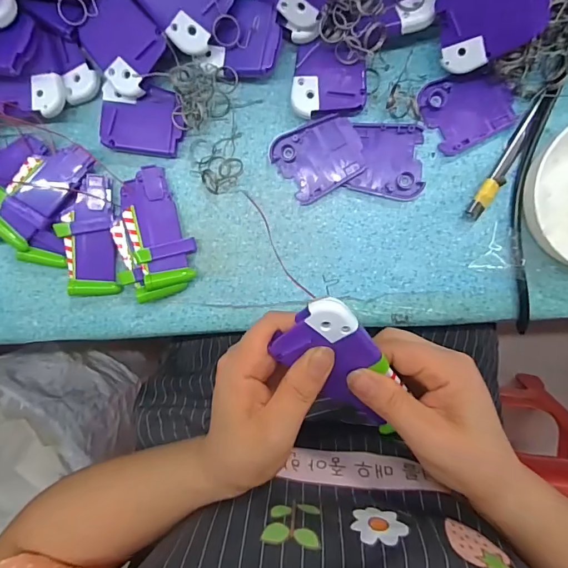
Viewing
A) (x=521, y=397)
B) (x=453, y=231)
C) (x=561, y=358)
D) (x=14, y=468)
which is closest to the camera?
(x=453, y=231)

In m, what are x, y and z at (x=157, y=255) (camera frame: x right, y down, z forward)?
(-0.094, -0.021, 0.312)

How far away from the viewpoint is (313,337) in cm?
24.0

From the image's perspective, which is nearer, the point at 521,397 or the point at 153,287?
the point at 153,287

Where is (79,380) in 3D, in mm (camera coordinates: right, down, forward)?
(-364, 172, 751)

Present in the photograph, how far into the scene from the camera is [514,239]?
11.93 inches

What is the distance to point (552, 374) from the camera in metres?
1.045

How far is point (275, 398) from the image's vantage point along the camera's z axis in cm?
24.6

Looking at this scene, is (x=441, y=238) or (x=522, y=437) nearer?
(x=441, y=238)

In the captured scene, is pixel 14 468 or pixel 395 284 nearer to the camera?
pixel 395 284

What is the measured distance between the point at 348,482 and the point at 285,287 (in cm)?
15.2

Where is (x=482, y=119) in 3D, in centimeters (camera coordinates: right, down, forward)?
(14.2, -11.8, 30.2)

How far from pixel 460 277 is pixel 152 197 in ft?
0.780

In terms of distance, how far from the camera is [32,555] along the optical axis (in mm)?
300

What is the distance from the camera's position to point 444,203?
31.1 centimetres

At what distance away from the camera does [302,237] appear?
12.70 inches

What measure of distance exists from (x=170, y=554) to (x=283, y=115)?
30.6cm

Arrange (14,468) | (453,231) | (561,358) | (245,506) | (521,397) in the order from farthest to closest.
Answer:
(561,358), (521,397), (14,468), (453,231), (245,506)

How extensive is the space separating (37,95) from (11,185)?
0.067 m

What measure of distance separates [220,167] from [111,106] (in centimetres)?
9.1

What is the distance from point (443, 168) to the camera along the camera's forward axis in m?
0.310

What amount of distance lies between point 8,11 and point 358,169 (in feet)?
0.850

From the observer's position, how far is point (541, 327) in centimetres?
104.8
